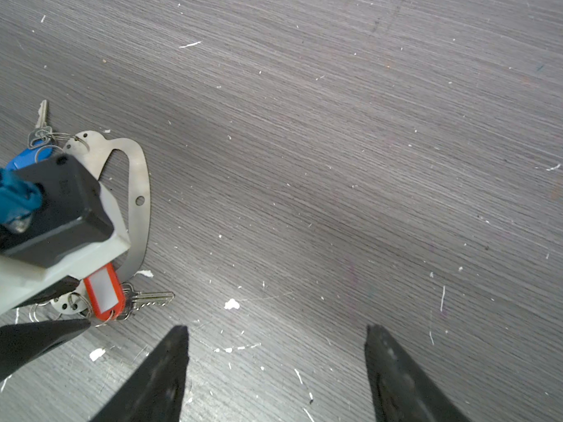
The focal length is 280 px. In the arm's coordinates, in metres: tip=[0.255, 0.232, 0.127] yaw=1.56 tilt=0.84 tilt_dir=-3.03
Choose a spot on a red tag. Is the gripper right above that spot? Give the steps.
Red tag: at (105, 292)
Spot straight below the gripper: (296, 313)
Offset right in the picture ≈ -0.148 m
Offset up in the picture ≈ 0.015 m
Picture right, in the arm's axes = (cos(yaw), sin(yaw)) = (cos(1.56), sin(1.56)) = (0.011, 1.000)
Picture up, in the arm's axes = (-sin(yaw), cos(yaw)) = (-1.000, 0.011)
Move = offset right · picture right + offset up · picture up = -0.148 · (0.011, 1.000) + 0.015 · (-1.000, 0.011) = (-0.017, -0.148) m
New position = tip + move = (0.255, 0.232) + (-0.017, -0.148) = (0.238, 0.084) m
Length of the move = √((-0.017)² + (-0.148)²) = 0.149 m
Lined up (within 0.02 m)? 0.149 ≥ 0.02, so no
